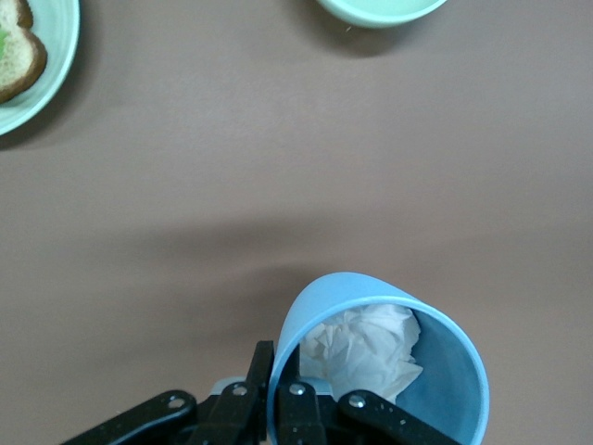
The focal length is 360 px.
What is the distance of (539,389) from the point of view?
1.256 ft

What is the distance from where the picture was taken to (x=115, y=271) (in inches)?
11.80

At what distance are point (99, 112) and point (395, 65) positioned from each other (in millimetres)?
244

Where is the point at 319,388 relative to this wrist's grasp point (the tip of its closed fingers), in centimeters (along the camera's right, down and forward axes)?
(1.8, 0.3, -2.1)

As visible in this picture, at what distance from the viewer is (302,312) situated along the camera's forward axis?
14.6 centimetres

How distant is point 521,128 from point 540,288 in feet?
0.533

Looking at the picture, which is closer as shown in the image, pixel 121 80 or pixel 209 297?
pixel 121 80

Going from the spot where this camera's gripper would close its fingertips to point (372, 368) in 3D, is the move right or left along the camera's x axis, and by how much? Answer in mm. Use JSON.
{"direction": "right", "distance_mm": 43}

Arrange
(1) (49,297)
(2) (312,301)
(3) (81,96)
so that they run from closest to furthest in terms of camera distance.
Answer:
(2) (312,301) → (3) (81,96) → (1) (49,297)

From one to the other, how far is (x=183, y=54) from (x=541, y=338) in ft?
1.432

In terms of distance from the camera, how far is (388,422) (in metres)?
0.098

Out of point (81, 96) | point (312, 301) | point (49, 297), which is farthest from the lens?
point (49, 297)

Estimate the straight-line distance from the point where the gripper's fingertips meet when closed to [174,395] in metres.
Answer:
0.061

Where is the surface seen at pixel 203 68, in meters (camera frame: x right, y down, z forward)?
(-0.076, -0.126, 0.283)

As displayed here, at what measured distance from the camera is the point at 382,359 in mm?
158

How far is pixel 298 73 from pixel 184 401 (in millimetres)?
260

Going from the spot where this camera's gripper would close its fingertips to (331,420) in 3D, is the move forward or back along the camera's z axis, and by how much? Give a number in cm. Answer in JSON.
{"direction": "back", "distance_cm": 5.6}

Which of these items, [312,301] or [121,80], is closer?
[312,301]

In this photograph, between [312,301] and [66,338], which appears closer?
[312,301]

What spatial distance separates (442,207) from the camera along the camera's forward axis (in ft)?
1.088

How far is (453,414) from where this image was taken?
0.139m

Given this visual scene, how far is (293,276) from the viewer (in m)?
0.322

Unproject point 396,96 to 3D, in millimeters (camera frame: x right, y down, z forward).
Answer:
(83, -112, 309)

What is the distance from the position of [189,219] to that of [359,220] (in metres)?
0.147

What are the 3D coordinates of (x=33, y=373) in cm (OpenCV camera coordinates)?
(-22.7, 12.5, 30.4)

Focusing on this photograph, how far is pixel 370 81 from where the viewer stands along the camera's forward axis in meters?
0.303

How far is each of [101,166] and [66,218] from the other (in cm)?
5.1
